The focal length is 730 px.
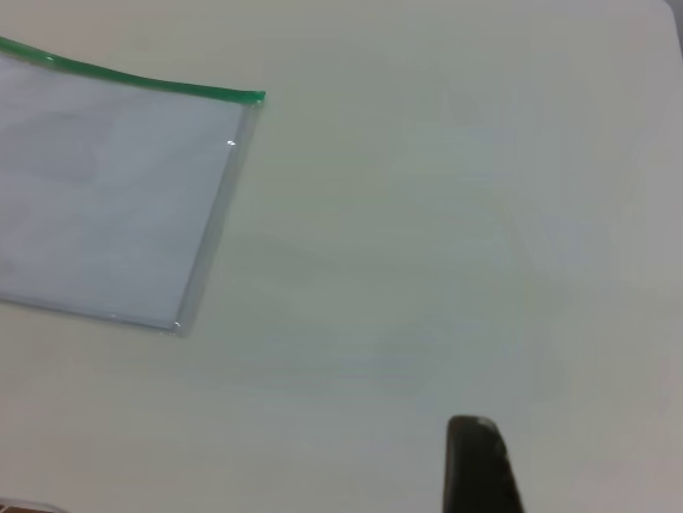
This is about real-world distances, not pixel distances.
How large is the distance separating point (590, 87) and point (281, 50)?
0.910ft

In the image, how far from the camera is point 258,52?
65.3 cm

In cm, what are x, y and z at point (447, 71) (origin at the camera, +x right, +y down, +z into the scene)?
(9.5, -16.6, 65.7)

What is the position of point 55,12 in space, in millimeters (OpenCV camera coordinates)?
(-257, -219, 660)

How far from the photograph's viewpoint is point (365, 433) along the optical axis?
1.553ft

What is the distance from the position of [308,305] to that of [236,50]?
26.4 centimetres

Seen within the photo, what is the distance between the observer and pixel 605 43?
2.271ft

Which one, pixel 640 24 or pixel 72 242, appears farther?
pixel 640 24

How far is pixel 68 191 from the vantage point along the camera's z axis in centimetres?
55.8

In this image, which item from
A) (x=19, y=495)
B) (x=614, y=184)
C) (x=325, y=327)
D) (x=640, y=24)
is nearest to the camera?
(x=19, y=495)

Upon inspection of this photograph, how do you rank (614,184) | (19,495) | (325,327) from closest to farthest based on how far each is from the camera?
(19,495) → (325,327) → (614,184)

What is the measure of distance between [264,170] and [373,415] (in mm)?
219

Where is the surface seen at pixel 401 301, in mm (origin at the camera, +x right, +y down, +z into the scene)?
(43, 33, 528)

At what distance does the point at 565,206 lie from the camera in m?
0.586

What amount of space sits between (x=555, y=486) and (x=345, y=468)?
0.134 metres

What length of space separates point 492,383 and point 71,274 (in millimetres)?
306

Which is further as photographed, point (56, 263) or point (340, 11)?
point (340, 11)

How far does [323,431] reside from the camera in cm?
47.2

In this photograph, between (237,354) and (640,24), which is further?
(640,24)

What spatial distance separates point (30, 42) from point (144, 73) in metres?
0.105

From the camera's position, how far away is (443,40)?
67.9cm

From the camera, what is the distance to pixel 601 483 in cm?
46.8

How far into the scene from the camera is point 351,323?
1.692 ft
